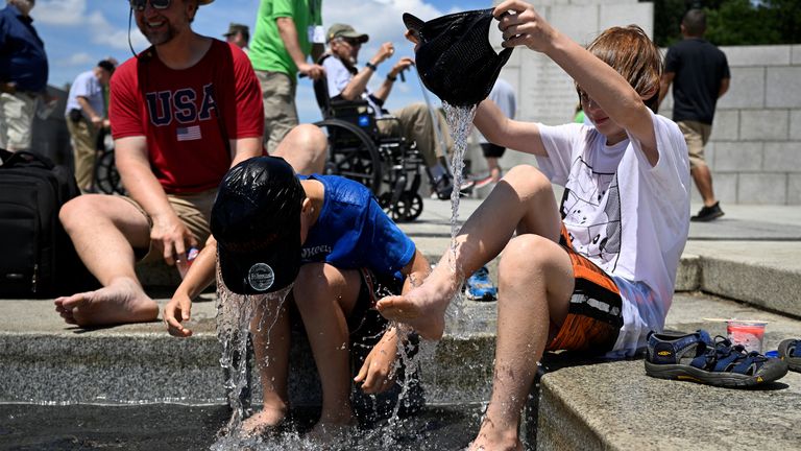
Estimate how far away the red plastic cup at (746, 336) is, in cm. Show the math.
Edges: (726, 335), (764, 335)
True size ≈ 11.3 cm
Apparent size = 764 - 726 = 38 px
Focal length ≈ 850 px
Depth = focal length * true size / apparent size = 850 * 11.3 / 38 = 252.8 cm
